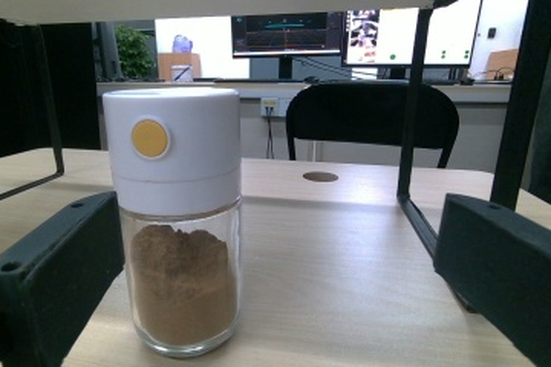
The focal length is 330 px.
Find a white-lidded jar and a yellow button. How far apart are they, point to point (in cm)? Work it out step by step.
White-lidded jar: at (172, 126), depth ≈ 12.5 cm
Yellow button: at (149, 136), depth ≈ 12.5 cm
Gap across the image ≈ 1.0 cm
Depth gap = 12.5 − 12.5 = 0.0 cm
Straight-line distance = √(gap across the image² + depth gap²) = √(1.0² + 0.0²) = 1.0 cm
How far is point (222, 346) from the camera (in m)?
0.18
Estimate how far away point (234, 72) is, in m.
4.54
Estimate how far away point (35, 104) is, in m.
1.38
